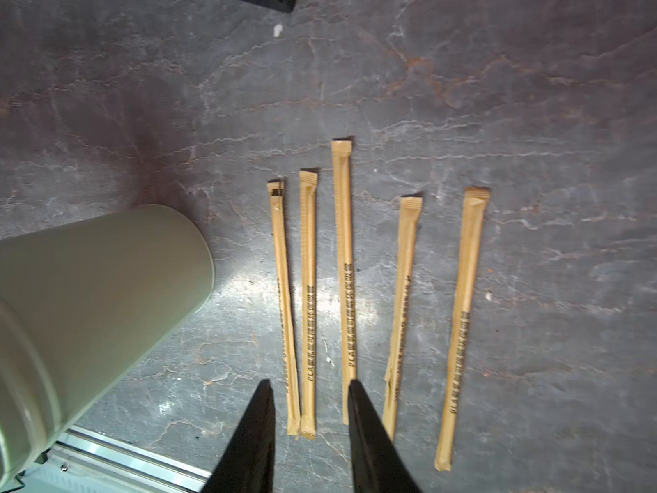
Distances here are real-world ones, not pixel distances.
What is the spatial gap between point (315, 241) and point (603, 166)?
0.192 meters

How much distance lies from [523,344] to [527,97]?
0.165 meters

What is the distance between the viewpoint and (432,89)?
18.3cm

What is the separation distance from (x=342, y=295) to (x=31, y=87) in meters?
0.321

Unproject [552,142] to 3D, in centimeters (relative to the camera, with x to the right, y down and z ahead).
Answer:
(14.1, -6.1, 18.2)

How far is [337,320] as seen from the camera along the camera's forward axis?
0.243 m

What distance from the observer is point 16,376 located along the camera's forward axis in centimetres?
10.6

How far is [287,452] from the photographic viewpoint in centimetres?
29.8

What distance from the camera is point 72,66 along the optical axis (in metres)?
0.216

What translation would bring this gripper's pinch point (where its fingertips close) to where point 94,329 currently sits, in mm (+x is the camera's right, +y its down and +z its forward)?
(-118, -8, 43)

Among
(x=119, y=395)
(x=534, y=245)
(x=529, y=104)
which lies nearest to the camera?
(x=529, y=104)

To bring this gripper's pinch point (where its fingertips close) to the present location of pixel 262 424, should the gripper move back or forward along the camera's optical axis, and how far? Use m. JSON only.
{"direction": "back", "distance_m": 0.019}

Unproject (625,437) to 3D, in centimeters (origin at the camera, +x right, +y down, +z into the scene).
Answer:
(22.9, 13.8, 23.1)

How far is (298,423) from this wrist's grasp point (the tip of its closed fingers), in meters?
0.219

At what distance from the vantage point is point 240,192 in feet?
0.734

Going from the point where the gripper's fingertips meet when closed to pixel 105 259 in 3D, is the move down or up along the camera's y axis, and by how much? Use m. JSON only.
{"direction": "up", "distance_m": 0.042}

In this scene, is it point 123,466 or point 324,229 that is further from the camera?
point 123,466

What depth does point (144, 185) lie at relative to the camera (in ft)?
0.772

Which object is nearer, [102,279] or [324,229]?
[102,279]

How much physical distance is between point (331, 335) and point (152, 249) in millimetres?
158

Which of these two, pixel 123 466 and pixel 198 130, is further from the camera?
pixel 123 466

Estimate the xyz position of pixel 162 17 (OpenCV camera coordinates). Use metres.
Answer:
(-0.123, -0.158, 0.195)

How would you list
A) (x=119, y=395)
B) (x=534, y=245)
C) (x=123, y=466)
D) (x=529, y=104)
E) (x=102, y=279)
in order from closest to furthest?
(x=102, y=279), (x=529, y=104), (x=534, y=245), (x=119, y=395), (x=123, y=466)

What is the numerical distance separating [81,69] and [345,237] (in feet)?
0.834

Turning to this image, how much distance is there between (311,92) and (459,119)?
3.99 inches

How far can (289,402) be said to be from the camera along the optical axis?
27.1 cm

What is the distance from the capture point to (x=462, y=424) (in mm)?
251
